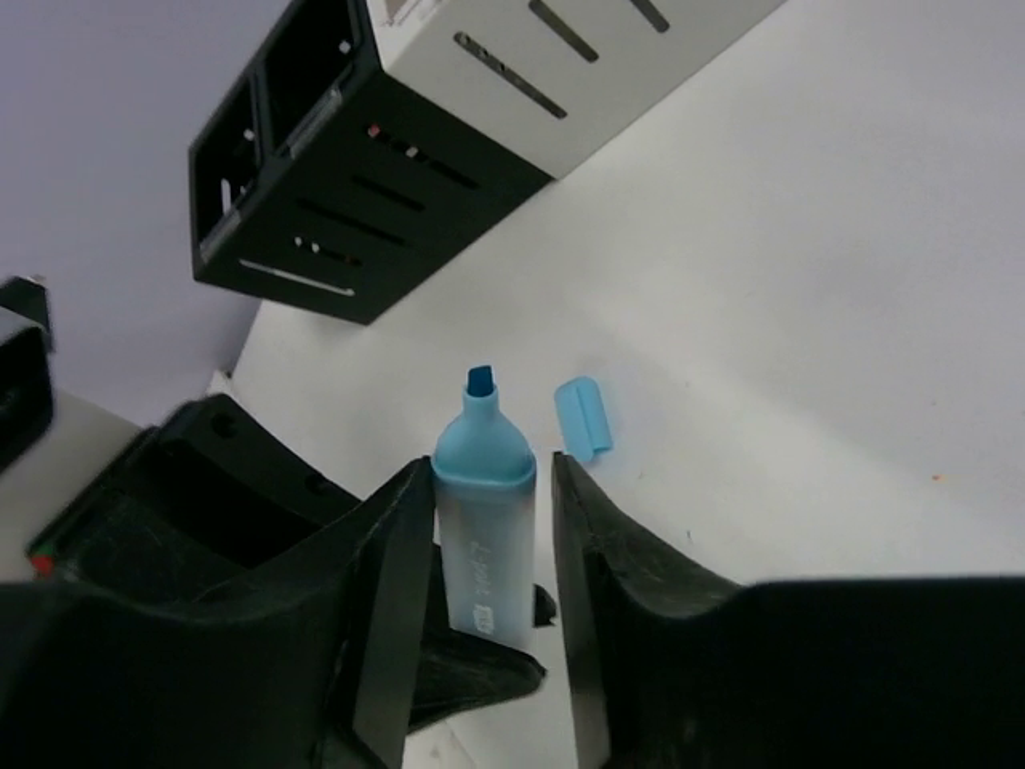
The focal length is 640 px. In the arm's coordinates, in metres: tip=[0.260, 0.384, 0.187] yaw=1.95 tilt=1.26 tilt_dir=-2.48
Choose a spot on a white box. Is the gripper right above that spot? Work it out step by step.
White box: at (468, 55)
Where the gripper would land: (493, 471)
Offset right in the image: about -0.062 m
Offset up in the image: about 0.197 m
Image right, in the arm's axes = (cos(yaw), sin(yaw)) = (cos(1.95), sin(1.95)) = (-0.370, 0.929)
Image up, in the arm's axes = (-sin(yaw), cos(yaw)) = (-0.929, -0.370)
Move = offset right * image right + offset up * image up = -0.062 * (-0.370, 0.929) + 0.197 * (-0.929, -0.370) = (-0.160, -0.130) m
New position = tip + move = (0.260, 0.384) + (-0.160, -0.130) = (0.100, 0.254) m
Distance to move = sqrt((-0.160)^2 + (-0.130)^2) = 0.206 m
Lined up (within 0.02 m)? 0.206 >= 0.02, so no
